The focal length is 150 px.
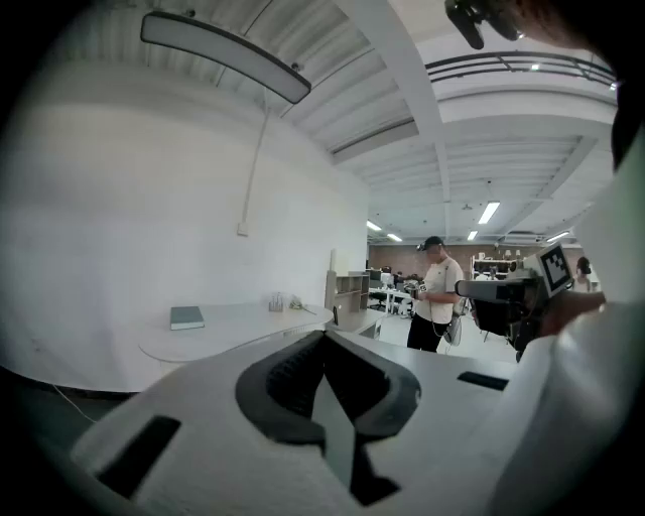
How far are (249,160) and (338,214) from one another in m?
1.238

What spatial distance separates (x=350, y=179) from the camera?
220.3 cm

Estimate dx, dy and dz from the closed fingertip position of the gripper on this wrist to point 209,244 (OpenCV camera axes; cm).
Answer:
(-82.6, -14.3, 82.3)

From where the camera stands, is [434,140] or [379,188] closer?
[434,140]

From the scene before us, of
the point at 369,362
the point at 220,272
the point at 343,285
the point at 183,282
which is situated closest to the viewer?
the point at 369,362

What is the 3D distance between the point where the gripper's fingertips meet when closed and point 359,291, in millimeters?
2196

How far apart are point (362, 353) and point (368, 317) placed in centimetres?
217.9

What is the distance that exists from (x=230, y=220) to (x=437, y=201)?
3429mm

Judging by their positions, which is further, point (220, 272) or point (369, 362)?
point (220, 272)

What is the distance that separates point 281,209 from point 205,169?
723 millimetres

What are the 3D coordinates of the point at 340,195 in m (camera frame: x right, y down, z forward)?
(0.227, -0.865, 2.020)

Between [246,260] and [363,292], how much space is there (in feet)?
5.849

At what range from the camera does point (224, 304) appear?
1.006 metres

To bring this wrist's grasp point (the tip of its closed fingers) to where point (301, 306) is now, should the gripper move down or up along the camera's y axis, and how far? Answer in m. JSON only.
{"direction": "down", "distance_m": 0.345}

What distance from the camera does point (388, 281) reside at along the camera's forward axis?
13.885 ft

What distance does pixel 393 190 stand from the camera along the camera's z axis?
2.714 m

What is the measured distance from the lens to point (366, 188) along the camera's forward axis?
2.592 metres

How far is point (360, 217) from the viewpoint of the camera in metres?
2.419

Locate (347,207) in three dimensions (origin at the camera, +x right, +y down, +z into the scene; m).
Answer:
(0.341, -0.731, 2.143)

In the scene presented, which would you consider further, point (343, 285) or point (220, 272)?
point (343, 285)

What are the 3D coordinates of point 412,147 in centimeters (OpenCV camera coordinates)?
(114.0, -140.7, 153.7)

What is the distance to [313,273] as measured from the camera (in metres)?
1.681

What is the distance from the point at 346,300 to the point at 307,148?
2.038 metres

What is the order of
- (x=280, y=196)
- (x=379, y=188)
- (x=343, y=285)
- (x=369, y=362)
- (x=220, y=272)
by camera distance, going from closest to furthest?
(x=369, y=362)
(x=220, y=272)
(x=280, y=196)
(x=343, y=285)
(x=379, y=188)

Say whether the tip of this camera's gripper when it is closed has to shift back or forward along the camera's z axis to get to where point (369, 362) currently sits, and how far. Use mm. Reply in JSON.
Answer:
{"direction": "back", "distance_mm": 47}

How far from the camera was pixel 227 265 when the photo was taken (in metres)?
1.033

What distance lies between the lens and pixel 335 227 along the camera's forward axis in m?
1.939
